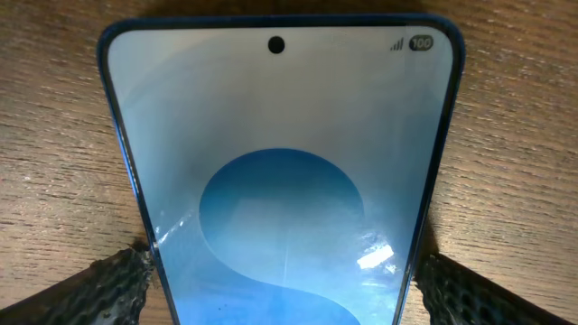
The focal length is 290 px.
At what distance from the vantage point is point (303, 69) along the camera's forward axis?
0.212 ft

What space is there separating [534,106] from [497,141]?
0.037 ft

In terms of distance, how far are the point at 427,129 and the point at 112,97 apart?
7.5 cm

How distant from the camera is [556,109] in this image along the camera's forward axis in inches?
2.90

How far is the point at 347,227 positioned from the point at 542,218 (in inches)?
2.39

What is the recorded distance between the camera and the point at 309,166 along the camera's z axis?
75mm

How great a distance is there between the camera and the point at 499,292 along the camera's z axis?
0.068 metres

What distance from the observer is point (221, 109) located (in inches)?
2.71

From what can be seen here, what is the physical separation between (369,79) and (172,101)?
4.5 centimetres

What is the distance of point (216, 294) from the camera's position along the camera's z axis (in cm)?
9.8

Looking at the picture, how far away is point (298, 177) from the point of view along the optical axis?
77 millimetres

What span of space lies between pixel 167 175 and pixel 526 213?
0.105m

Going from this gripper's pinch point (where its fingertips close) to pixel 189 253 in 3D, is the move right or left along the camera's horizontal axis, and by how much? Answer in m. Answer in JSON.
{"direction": "left", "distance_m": 0.030}

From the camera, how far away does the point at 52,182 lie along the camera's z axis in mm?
84

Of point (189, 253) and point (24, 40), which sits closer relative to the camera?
point (24, 40)

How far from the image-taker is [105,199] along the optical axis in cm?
8.6

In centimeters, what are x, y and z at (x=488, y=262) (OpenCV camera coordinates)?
(6.6, 3.3, 9.6)

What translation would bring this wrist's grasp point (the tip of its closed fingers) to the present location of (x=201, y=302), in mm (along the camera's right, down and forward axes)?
(-29, 14, 4)

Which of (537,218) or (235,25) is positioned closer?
(235,25)

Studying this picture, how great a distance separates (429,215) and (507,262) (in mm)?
36

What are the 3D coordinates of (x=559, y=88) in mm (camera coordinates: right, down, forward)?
(66, -18, 71)

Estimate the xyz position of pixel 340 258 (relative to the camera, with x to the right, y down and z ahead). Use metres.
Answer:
(0.016, 0.029, 0.089)

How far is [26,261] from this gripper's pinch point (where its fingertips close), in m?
0.087
